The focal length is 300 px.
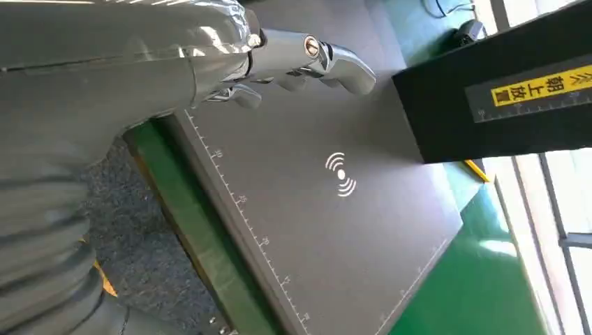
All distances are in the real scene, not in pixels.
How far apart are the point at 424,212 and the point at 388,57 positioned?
0.225m

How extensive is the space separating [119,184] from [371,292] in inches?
31.18

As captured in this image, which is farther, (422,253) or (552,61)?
(422,253)

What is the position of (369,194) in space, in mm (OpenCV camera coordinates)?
(83, 31, 365)

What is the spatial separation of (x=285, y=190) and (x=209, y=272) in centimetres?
10.3

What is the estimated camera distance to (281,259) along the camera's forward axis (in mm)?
288

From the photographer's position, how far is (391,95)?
1.350ft

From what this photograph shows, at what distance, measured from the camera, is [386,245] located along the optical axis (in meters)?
0.372

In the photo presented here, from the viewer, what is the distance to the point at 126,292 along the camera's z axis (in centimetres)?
83.2

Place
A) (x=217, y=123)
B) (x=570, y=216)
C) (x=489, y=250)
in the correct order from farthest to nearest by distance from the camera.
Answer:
(x=570, y=216) > (x=489, y=250) > (x=217, y=123)

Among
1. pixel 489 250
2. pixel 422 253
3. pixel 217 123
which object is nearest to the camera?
pixel 217 123

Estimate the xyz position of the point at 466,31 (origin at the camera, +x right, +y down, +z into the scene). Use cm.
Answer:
(29.4, -24.4, 52.6)

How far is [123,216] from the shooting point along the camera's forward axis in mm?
849

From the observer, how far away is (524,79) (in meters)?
0.308

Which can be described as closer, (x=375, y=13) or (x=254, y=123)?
(x=254, y=123)

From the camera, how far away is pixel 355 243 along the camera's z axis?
34.4cm

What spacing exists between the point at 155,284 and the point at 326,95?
82.3 cm

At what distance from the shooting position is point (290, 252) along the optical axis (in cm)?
29.3

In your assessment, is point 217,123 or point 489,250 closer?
point 217,123

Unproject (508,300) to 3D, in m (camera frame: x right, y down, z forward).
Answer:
(0.493, 0.313, 0.702)

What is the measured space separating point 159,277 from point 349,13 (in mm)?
873

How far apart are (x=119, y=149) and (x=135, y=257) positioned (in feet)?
1.038

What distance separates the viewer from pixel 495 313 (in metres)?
0.654
